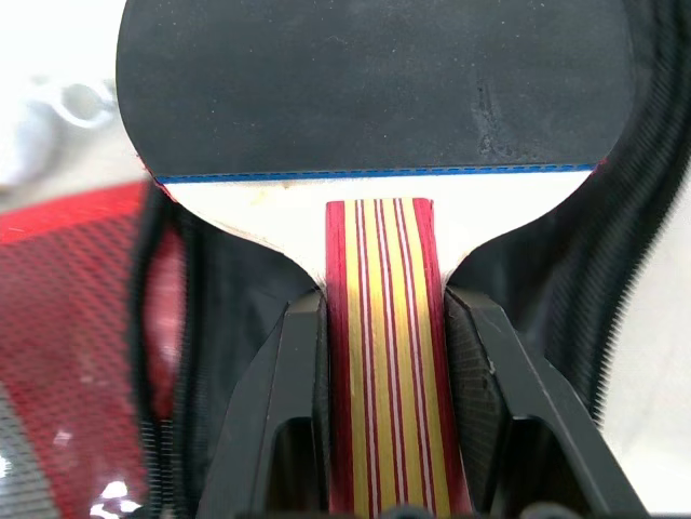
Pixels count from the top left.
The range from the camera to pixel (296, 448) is 61 mm.
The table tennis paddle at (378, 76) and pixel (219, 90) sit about 40 mm from each other.
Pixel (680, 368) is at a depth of 144 mm.
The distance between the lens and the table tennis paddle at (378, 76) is 105 mm.
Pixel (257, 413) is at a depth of 61 mm.
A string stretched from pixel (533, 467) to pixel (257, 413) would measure 40 mm.
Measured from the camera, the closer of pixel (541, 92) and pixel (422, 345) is pixel (422, 345).
